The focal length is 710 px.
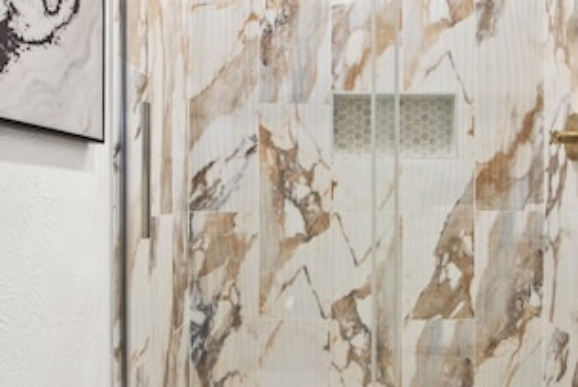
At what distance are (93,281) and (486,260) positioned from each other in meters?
1.02

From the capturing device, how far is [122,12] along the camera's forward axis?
1.93m

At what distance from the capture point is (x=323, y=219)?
76.5 inches

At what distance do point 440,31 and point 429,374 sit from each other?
94 cm

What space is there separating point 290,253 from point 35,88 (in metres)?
0.87

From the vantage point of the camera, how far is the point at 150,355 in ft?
6.55

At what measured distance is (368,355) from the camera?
1.95 m

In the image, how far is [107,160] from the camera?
183cm

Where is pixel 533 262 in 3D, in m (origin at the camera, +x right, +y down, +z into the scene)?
(0.67, 0.19, 1.90)

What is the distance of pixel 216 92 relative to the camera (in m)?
1.95

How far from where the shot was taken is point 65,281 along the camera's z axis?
5.05 feet

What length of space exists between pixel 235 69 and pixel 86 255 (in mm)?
639

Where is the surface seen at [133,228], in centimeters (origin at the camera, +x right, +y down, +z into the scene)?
(-42, 9, 195)

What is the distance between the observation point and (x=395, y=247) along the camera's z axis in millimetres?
1934

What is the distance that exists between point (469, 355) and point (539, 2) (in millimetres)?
984

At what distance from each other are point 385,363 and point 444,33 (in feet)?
3.01

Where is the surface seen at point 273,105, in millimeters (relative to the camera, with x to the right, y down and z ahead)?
(-38, -240, 1938)

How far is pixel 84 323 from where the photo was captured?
167cm
